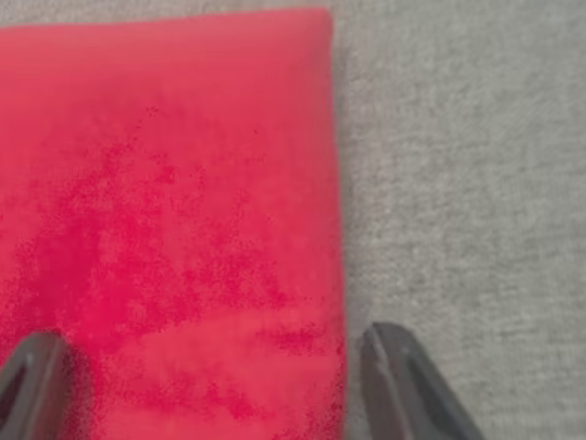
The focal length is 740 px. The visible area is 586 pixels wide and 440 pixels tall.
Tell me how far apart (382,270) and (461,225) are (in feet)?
0.040

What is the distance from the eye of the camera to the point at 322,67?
4.74 inches

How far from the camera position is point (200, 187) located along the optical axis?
4.41 inches

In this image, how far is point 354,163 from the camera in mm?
117

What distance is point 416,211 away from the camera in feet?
0.352

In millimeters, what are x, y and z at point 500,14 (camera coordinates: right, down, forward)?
(32, -32, 124)

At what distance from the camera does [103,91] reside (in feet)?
0.394

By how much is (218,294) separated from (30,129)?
0.044 meters

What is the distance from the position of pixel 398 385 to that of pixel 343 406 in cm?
1.0

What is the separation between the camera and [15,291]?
110 millimetres

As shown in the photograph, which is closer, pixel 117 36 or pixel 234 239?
pixel 234 239

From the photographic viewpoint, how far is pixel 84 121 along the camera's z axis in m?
0.118

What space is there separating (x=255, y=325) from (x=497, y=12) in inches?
2.55

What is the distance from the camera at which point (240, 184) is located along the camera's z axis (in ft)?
0.365

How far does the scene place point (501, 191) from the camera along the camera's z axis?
4.12 inches

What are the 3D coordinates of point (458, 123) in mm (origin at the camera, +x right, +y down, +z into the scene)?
(24, -14, 114)

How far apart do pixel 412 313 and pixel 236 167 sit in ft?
0.114

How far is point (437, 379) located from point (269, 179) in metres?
0.039

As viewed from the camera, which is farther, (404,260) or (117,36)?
(117,36)

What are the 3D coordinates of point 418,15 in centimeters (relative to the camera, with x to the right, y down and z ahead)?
(2.0, -3.4, 12.9)
